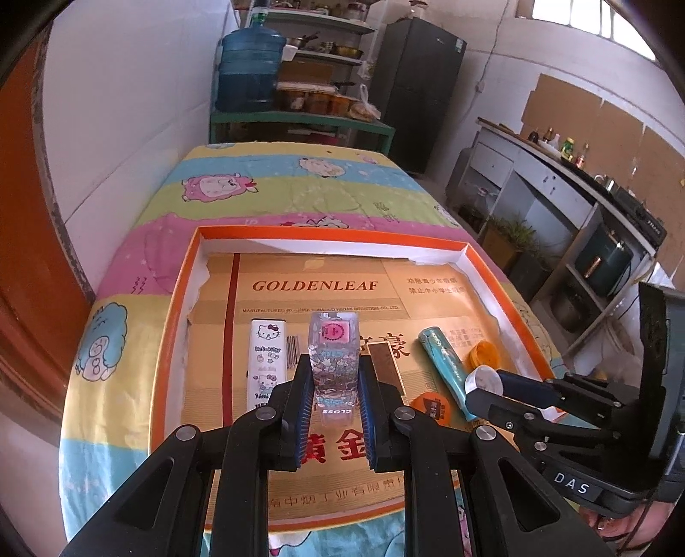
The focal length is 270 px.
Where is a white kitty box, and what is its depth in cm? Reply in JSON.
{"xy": [266, 360], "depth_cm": 15.7}
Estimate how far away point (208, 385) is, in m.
0.149
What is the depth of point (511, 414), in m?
0.119
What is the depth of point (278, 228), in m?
0.230
